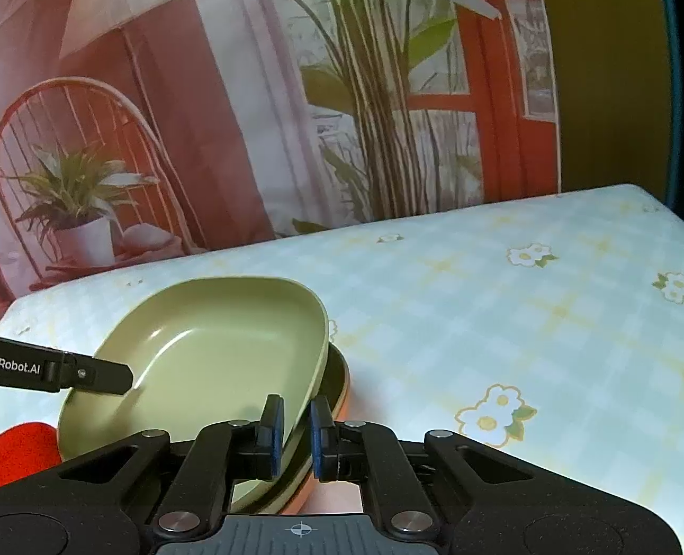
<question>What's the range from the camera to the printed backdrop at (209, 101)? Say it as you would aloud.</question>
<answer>forty-four centimetres</answer>
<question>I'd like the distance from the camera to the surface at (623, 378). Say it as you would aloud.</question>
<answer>nineteen centimetres</answer>
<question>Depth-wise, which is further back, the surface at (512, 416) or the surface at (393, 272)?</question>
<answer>the surface at (393, 272)</answer>
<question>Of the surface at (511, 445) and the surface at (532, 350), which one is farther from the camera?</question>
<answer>the surface at (532, 350)</answer>
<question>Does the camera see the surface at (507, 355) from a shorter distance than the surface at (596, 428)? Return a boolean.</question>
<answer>false</answer>
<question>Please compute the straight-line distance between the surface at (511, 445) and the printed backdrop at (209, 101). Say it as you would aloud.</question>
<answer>forty-eight centimetres</answer>
